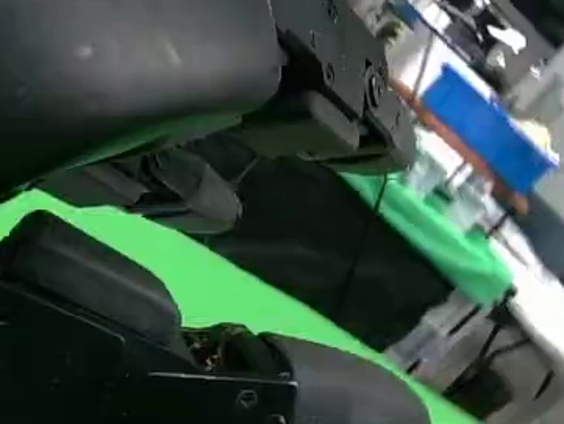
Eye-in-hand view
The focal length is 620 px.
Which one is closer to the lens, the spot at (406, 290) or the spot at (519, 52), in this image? The spot at (406, 290).
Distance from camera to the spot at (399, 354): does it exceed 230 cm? No.
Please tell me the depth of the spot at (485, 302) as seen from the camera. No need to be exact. 95 cm.
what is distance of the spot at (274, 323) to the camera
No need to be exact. 50 cm.
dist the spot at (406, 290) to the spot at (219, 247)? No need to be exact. 30 cm.
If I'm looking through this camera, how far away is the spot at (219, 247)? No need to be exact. 92 cm.
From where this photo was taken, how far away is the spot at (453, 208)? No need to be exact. 98 cm.
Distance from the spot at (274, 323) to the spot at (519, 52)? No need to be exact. 585 cm.
